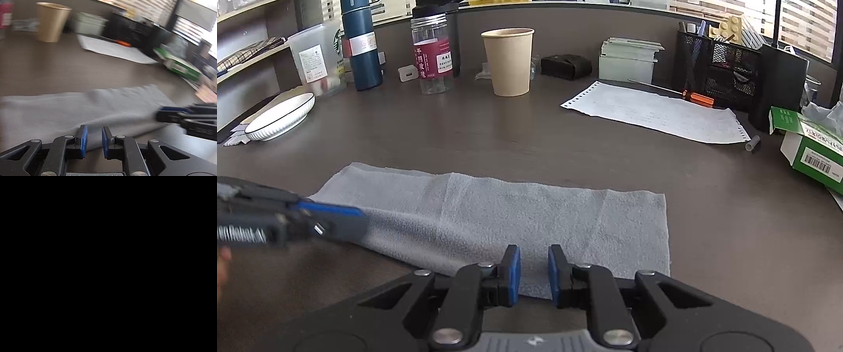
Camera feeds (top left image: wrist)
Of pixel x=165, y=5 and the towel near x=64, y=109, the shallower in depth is the towel near x=64, y=109.
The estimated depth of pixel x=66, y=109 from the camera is 192mm.
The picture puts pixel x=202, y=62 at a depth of 620mm.
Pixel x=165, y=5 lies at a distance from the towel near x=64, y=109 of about 797mm.
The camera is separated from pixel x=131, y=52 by 520mm.
